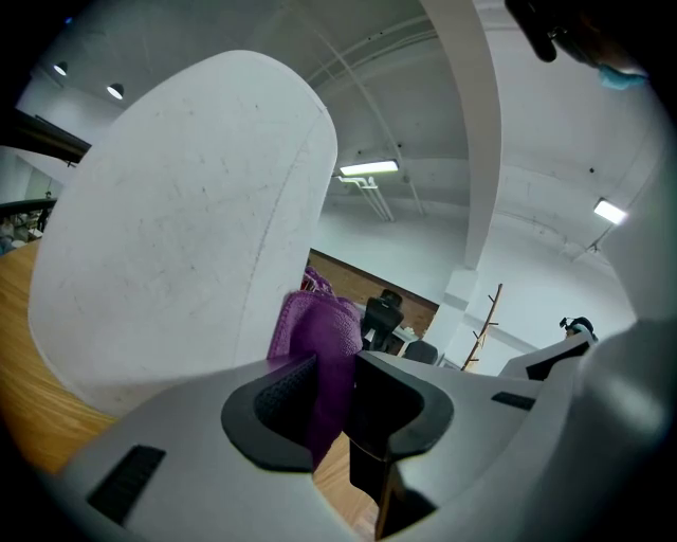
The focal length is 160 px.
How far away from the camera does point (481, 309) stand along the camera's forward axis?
2038 millimetres

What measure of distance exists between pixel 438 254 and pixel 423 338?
160.4 centimetres

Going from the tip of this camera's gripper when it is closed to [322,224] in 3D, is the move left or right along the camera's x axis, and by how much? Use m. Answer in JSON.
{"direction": "left", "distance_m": 0.478}

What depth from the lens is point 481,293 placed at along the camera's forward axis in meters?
2.091

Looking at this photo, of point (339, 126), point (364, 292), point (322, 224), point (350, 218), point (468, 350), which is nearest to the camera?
point (468, 350)

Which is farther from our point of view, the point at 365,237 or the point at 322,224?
the point at 322,224

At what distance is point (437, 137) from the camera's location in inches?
64.86

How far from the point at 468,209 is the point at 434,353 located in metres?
2.511

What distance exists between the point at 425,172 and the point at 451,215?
106.7 centimetres

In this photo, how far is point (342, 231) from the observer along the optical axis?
4.467 metres

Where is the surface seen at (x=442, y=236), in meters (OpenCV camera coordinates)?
(2.121, -0.718, 2.815)

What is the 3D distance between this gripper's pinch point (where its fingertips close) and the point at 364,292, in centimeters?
351.3

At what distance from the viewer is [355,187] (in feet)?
10.931

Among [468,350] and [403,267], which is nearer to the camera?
[468,350]

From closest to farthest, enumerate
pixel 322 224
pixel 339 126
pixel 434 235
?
pixel 339 126
pixel 434 235
pixel 322 224

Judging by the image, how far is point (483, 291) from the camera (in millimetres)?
2080

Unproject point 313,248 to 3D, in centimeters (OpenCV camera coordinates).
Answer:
(-72.8, -77.5, 503.6)

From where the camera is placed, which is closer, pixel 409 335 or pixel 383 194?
pixel 409 335

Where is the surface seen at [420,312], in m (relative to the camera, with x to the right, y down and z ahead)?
(1.573, 0.757, 2.748)

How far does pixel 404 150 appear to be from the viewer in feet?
7.183

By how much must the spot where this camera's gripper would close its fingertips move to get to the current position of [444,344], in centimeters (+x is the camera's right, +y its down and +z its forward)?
(172.4, 110.2, 203.6)

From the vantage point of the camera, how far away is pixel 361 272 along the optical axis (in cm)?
375.4

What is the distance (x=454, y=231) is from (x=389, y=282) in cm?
167.9

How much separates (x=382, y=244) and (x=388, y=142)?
209.1 cm

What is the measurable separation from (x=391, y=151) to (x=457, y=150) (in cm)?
111.9

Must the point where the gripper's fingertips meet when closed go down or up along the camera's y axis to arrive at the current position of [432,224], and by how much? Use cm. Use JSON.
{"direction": "up", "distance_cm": 105.3}

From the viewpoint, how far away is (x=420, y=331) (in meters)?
2.627
